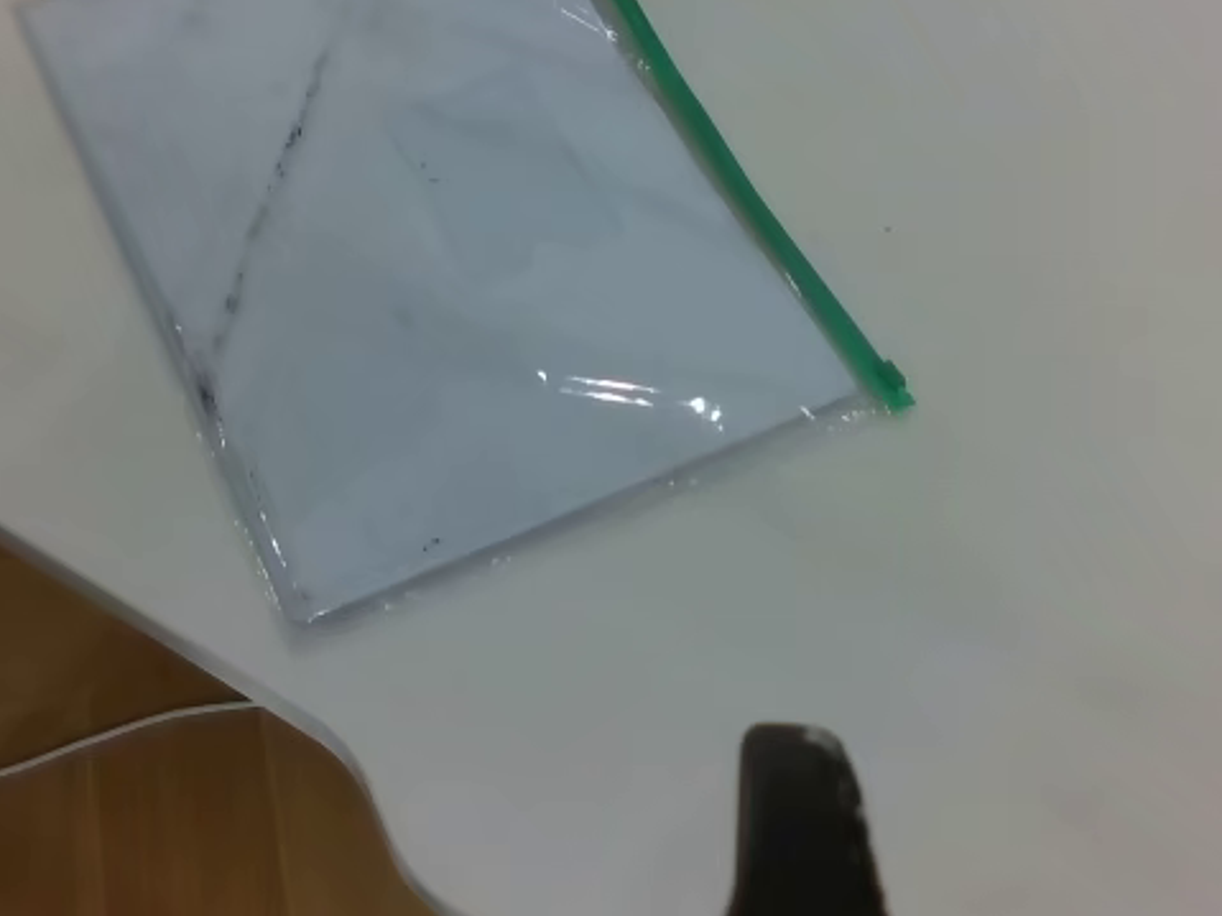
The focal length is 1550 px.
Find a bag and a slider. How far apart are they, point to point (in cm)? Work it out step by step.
Bag: at (450, 243), depth ≈ 58.9 cm
Slider: at (891, 391), depth ≈ 56.3 cm
Gap in the image plane ≈ 17.1 cm
Depth gap = 58.9 - 56.3 = 2.6 cm
Straight-line distance = √(gap in the image plane² + depth gap²) = √(17.1² + 2.6²) = 17.3 cm
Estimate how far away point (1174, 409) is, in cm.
56.7
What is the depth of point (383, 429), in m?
0.543
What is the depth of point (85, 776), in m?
1.292
